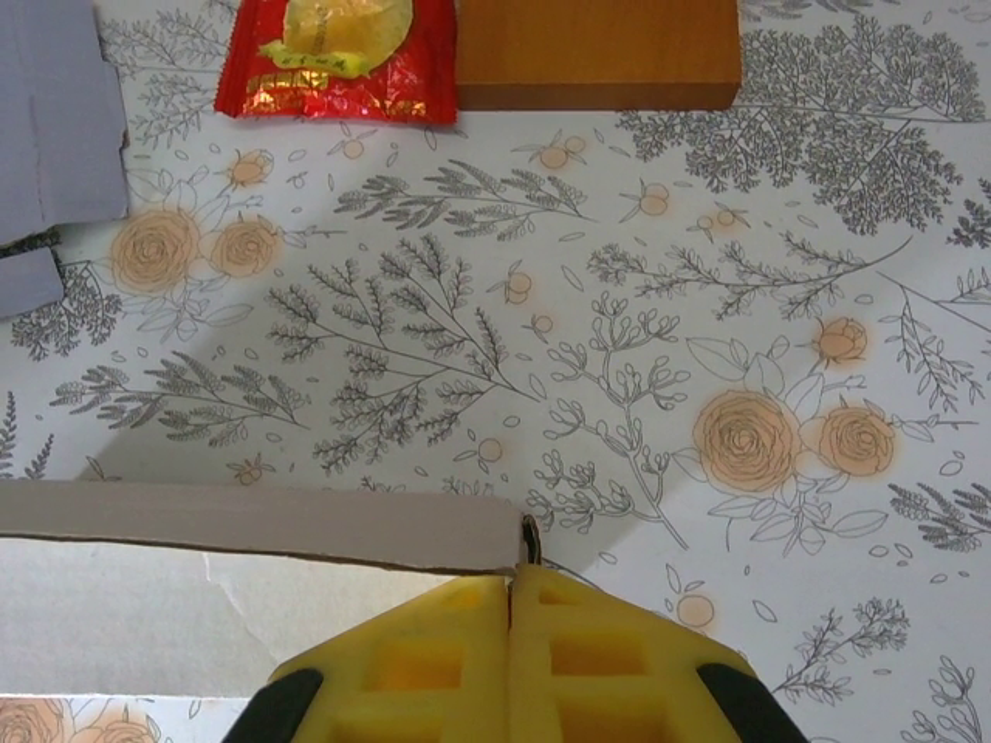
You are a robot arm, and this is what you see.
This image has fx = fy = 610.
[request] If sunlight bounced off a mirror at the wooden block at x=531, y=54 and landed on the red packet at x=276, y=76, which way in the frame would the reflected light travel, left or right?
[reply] left
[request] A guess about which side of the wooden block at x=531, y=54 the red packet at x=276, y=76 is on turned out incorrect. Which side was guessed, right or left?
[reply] right
